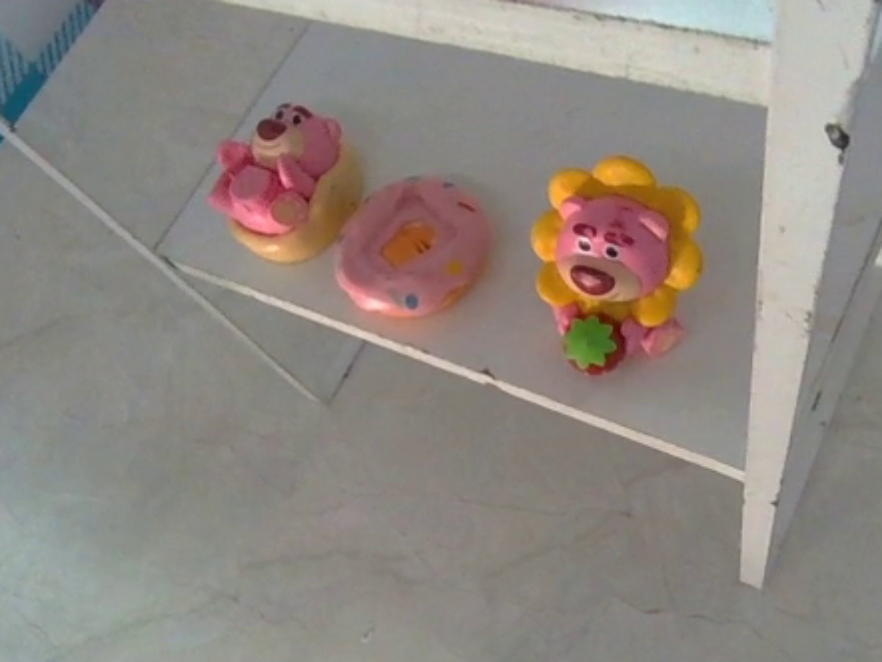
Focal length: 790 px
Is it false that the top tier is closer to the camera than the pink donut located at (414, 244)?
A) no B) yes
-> A
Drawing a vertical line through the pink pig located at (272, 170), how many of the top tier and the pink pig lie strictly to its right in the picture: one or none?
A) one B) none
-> A
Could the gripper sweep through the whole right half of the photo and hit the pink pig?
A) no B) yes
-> A
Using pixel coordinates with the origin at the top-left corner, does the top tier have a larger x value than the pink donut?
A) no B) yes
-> B
